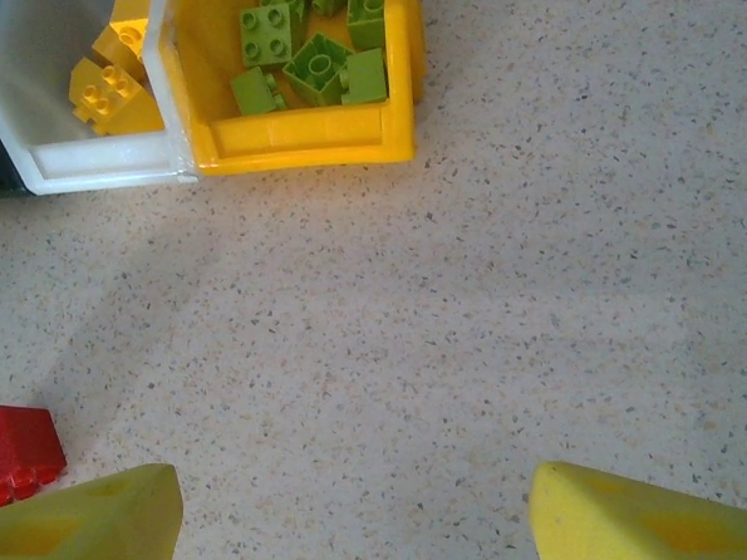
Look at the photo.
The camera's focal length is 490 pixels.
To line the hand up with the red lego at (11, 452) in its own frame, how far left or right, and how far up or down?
17.8 cm left and 10.9 cm down
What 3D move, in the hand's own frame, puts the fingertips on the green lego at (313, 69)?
2.2 cm left, 7.0 cm up and 24.2 cm forward
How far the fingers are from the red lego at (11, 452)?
24.3 cm
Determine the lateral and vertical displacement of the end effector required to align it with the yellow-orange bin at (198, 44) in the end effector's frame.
8.0 cm left and 8.2 cm up
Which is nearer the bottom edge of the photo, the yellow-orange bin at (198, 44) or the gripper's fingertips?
the gripper's fingertips
